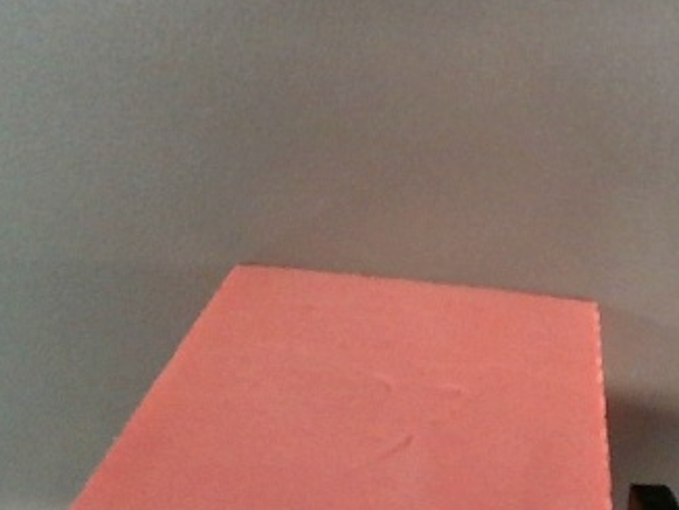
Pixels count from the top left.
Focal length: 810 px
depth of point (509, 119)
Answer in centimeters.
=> 11.4cm
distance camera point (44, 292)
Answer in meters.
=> 0.157m
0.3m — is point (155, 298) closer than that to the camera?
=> yes
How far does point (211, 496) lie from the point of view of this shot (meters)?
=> 0.098m
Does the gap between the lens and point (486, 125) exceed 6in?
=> no
